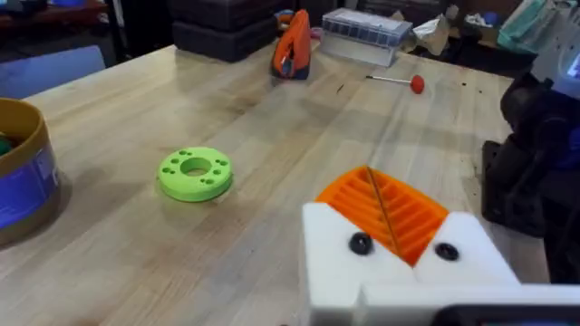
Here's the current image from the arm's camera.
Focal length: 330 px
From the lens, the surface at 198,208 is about 38.3 centimeters away.
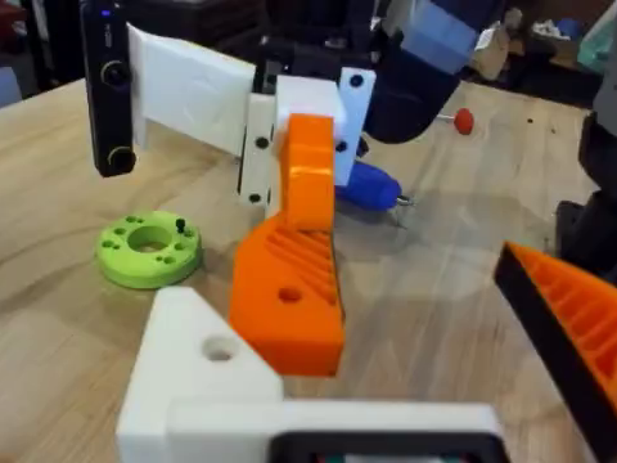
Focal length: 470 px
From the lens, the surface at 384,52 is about 33.6 centimeters away.
